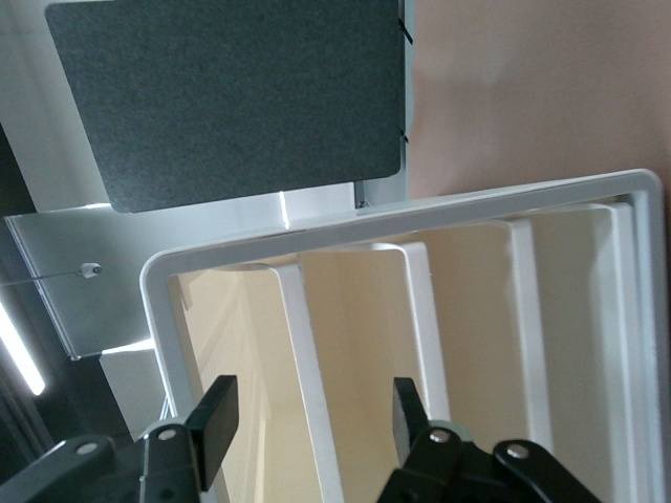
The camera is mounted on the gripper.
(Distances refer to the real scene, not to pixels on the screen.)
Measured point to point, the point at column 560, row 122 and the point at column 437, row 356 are 8.6 in apart.
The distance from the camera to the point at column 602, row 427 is 11.2 in.
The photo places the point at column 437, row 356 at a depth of 8.7 in.
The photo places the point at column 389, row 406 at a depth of 14.0 in.
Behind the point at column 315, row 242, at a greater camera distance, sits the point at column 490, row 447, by 2.9 in.
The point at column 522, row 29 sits 13.3 in from the camera.
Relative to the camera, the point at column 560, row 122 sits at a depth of 12.3 in.
